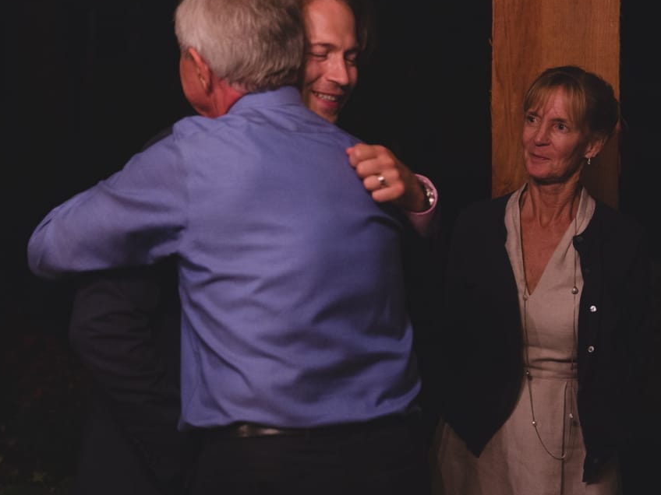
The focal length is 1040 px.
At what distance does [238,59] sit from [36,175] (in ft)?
18.5

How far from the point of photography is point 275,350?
1.94 meters

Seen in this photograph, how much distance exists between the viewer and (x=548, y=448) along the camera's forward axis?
3.13 m

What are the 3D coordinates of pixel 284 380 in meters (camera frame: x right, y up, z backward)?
(-0.09, -0.25, -1.94)

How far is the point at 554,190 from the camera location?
320 centimetres

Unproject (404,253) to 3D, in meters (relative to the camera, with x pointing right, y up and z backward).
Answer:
(0.17, -0.01, -2.34)

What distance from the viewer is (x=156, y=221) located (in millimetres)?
1914

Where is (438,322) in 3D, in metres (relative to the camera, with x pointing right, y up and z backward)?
(0.41, -0.29, -3.96)

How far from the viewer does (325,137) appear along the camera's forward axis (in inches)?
81.0

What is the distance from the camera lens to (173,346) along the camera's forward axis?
216 centimetres

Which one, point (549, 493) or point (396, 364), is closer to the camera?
point (396, 364)

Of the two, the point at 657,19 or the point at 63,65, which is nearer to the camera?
the point at 63,65

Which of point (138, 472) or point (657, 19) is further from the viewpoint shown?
point (657, 19)

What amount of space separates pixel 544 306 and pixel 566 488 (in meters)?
0.56

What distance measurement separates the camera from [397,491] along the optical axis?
2.05m

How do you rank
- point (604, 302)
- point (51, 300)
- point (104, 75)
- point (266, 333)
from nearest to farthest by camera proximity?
1. point (266, 333)
2. point (604, 302)
3. point (51, 300)
4. point (104, 75)

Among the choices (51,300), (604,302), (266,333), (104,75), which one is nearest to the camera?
(266,333)

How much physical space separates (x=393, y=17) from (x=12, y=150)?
3146 mm

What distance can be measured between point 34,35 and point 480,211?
214 inches

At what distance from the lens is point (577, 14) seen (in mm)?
3171

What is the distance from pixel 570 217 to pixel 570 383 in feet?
1.68

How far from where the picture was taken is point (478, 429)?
3215 millimetres

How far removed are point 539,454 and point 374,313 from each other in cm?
132
